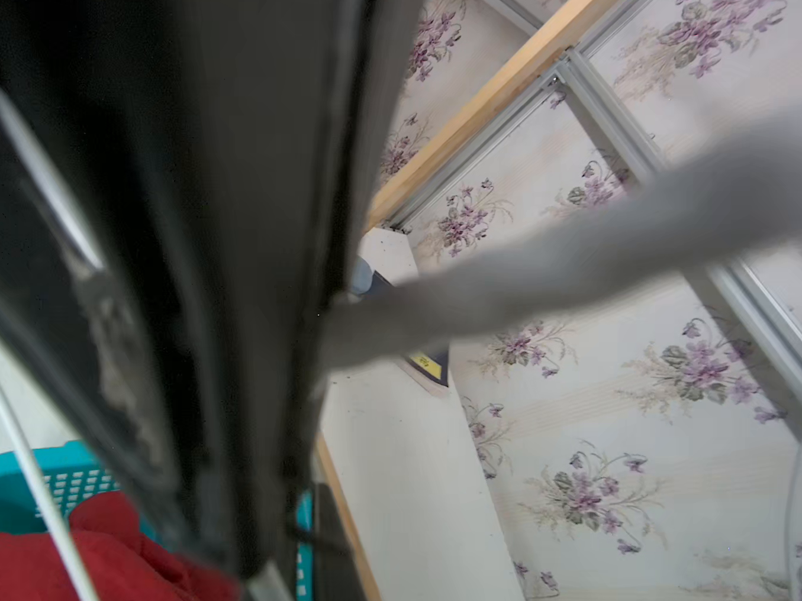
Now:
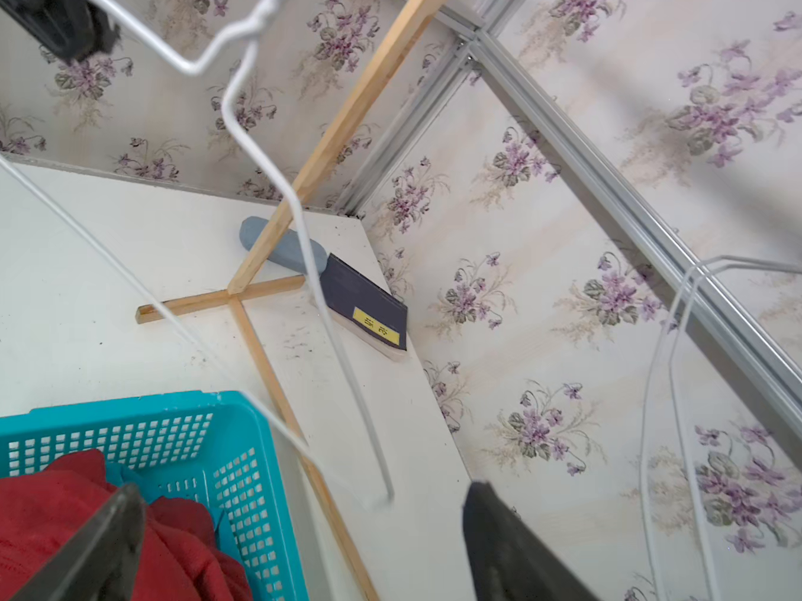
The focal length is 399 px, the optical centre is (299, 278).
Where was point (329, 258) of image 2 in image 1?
[374, 276]
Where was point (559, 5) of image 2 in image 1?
[672, 32]
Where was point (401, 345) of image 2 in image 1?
[442, 380]
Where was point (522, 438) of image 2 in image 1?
[568, 501]
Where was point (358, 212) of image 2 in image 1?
[404, 226]
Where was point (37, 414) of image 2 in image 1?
[71, 448]
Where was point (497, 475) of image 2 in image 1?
[534, 534]
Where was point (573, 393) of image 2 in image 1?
[635, 465]
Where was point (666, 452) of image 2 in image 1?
[744, 554]
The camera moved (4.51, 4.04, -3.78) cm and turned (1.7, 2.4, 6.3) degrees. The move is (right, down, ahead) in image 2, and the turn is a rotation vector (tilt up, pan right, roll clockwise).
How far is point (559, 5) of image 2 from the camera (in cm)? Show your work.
Match in image 1: (672, 32)
Lens distortion: small, but non-square pixels can throw off triangulation
Depth by eye ≈ 57.5 cm
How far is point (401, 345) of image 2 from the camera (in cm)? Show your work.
Match in image 1: (442, 380)
Lens distortion: small
With the camera's turn undone = (442, 380) rotated by (-1.7, -2.4, -6.3) degrees = (435, 376)
Shift in x = 435 - 401 = 34 px
Pixels from centre = 435 - 299 = 136 px
Depth = (focal length × move right - pixels from centre × move ahead) / shift = (399 × 4.51 - 136 × (-3.78)) / 34 = (1799.49 - (-514.08)) / 34 = 2313.57 / 34 = 68.0 cm
